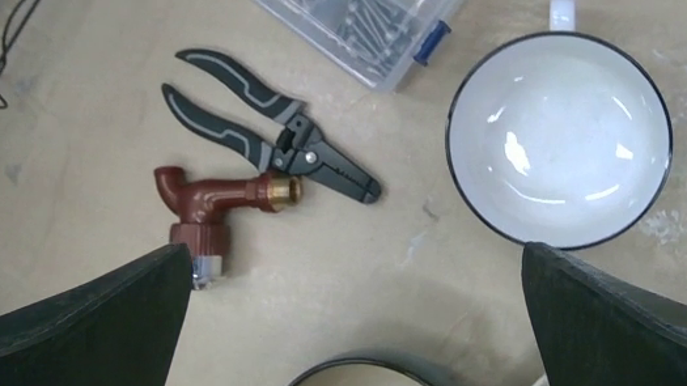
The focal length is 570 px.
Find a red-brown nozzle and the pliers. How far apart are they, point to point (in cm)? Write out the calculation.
Red-brown nozzle: at (202, 200), depth ≈ 37.4 cm
Pliers: at (299, 155), depth ≈ 37.0 cm
Gap across the image ≈ 7.1 cm
Depth gap = 37.4 - 37.0 = 0.4 cm
Straight-line distance = √(gap across the image² + depth gap²) = √(7.1² + 0.4²) = 7.1 cm
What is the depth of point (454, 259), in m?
0.344
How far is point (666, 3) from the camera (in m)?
0.314
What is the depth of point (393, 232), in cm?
35.7
